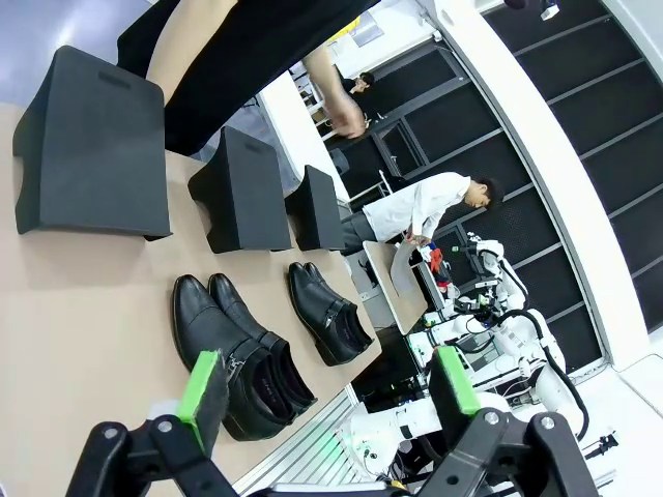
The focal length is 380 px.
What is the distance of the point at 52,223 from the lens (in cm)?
32.8

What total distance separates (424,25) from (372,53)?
865 millimetres

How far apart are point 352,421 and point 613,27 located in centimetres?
573.9

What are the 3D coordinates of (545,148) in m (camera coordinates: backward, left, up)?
(-3.994, -2.647, 1.305)

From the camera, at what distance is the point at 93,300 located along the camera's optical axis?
403mm

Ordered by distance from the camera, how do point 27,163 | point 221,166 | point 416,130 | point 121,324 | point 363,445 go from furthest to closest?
point 416,130 → point 363,445 → point 221,166 → point 121,324 → point 27,163

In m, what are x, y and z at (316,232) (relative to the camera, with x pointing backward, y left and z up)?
(-1.050, 0.041, 0.061)

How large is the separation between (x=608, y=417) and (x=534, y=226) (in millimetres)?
2555

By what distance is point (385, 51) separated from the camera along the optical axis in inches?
186.43

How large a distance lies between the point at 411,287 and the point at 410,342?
31.88 inches

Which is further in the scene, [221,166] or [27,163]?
[221,166]

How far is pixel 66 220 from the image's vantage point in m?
0.34

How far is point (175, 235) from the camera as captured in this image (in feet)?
1.98

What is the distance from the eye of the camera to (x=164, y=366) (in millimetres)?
463

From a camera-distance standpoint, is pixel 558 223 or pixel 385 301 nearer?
pixel 385 301

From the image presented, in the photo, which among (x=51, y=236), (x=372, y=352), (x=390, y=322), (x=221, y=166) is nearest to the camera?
(x=51, y=236)

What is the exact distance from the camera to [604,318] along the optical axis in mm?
3673

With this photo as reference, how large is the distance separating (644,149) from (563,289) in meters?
2.15

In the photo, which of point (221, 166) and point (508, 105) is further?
point (508, 105)

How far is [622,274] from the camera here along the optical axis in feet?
11.76

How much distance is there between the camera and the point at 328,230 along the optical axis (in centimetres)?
110.8

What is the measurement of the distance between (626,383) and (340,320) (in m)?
4.17

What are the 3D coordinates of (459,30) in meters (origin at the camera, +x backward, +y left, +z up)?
(-4.319, -1.765, 3.076)
